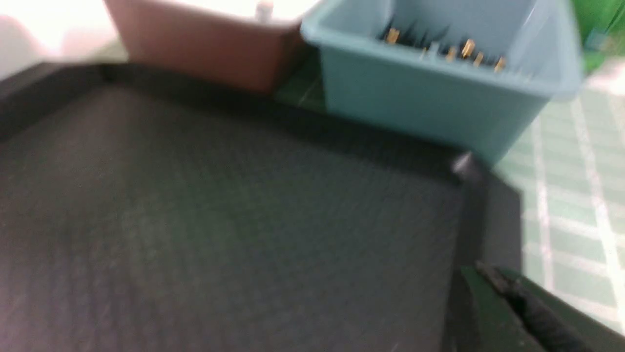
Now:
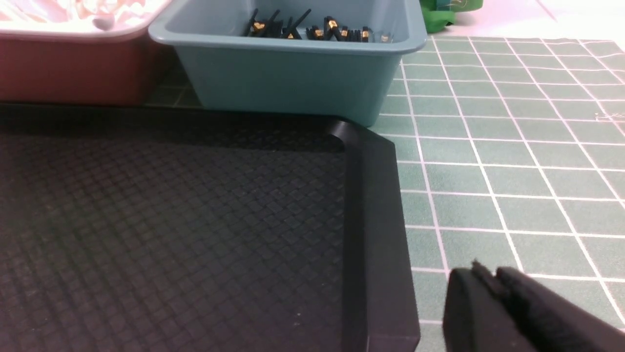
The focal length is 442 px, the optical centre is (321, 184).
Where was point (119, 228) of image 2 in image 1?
[236, 209]
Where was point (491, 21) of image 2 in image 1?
out of view
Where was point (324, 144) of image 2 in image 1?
[441, 173]
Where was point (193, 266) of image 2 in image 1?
[297, 266]
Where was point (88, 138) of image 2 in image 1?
[219, 115]
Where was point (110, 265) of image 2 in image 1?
[222, 243]
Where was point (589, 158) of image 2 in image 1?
out of view
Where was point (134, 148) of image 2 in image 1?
[258, 135]
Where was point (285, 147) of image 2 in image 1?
[401, 168]
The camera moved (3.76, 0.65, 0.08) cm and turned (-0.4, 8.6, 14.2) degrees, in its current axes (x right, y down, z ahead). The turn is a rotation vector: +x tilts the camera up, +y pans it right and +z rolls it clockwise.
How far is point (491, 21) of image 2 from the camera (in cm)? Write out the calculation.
In image 1: out of view, so can't triangulate
Depth ≈ 64.7 cm
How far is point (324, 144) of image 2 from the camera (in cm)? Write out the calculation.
In image 1: (441, 173)
Lens distortion: small
Corrected for the turn = (441, 173) rotated by (0.4, -8.6, -14.2) degrees = (366, 150)
Shift in x = 366 − 324 = 42 px
Pixels from centre = 366 − 321 = 45 px
Depth = (focal length × move right − pixels from centre × move ahead) / shift = (442 × 3.76 − 45 × 0.08) / 42 = (1661.92 − 3.6) / 42 = 1658.32 / 42 = 39.5 cm
